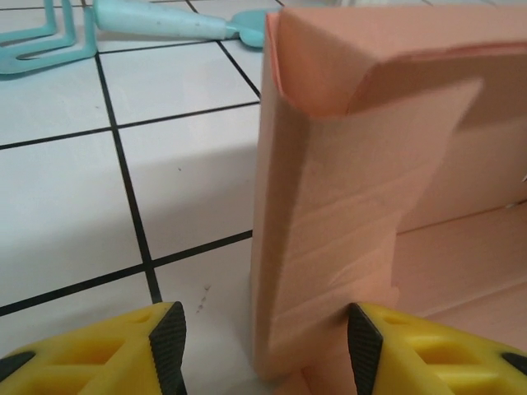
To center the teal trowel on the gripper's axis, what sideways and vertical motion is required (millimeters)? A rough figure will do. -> 101 left and 88 up
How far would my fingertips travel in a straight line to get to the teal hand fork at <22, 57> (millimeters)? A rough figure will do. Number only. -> 263
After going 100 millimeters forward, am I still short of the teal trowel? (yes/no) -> yes
